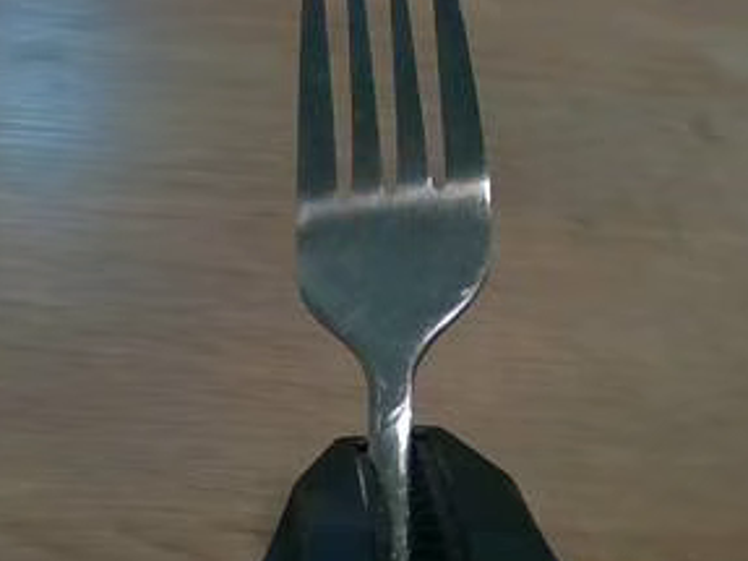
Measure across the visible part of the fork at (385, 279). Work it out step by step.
Physical size: about 2.1 cm
Edge pixels: (298, 279), (483, 279)
Size in the image = 483 - 298 = 185 px
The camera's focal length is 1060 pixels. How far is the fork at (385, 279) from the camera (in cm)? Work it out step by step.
Distance = focal length * physical size / size in the image = 1060 * 2.1 / 185 = 12.0 cm
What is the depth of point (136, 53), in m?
0.271
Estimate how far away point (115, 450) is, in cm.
17.4
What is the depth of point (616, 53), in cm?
32.2
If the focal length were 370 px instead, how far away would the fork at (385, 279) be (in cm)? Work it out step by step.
Distance = focal length * physical size / size in the image = 370 * 2.1 / 185 = 4.2 cm
